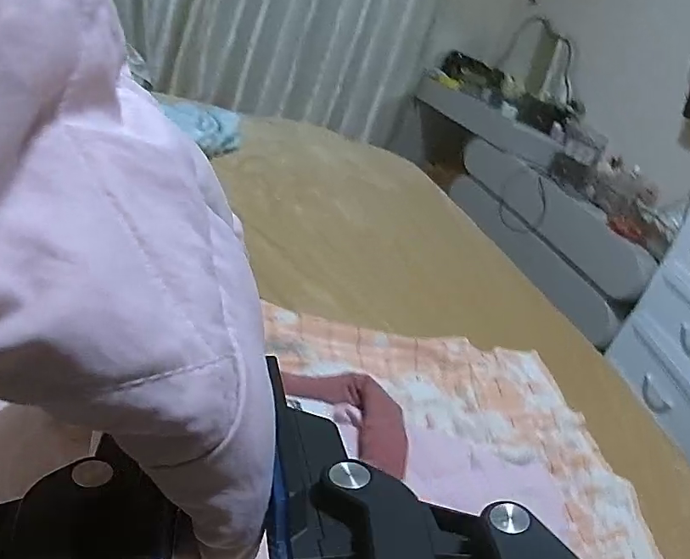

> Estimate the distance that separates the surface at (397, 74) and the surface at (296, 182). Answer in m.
1.90 m
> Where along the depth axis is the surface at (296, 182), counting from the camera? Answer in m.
1.15 m
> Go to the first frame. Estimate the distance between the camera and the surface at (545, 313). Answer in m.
1.04 m
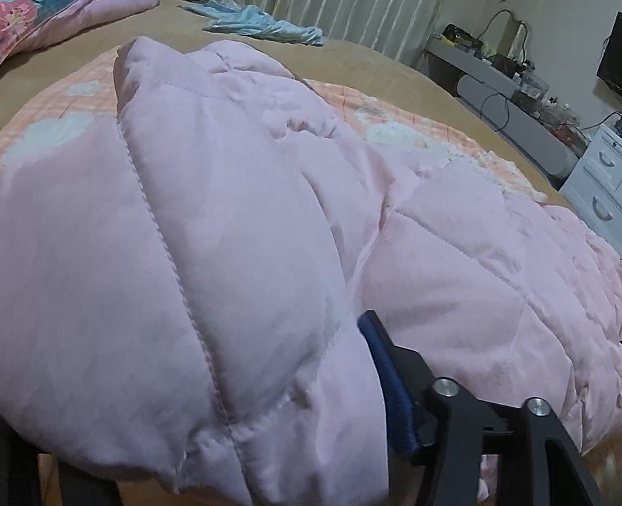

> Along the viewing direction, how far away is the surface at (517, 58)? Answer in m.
1.97 m
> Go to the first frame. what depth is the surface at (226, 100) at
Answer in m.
2.55 m
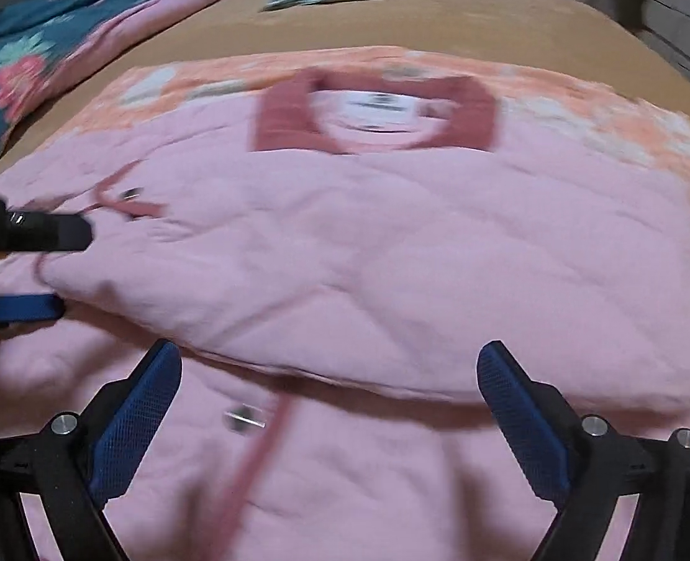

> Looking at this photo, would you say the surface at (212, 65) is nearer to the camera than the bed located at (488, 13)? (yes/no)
yes
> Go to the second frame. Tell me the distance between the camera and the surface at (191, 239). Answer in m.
0.06 m
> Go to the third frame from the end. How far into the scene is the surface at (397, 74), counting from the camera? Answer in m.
2.76 m
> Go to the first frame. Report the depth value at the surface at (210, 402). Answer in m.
0.06 m
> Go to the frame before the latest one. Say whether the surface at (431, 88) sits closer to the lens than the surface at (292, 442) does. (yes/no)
no
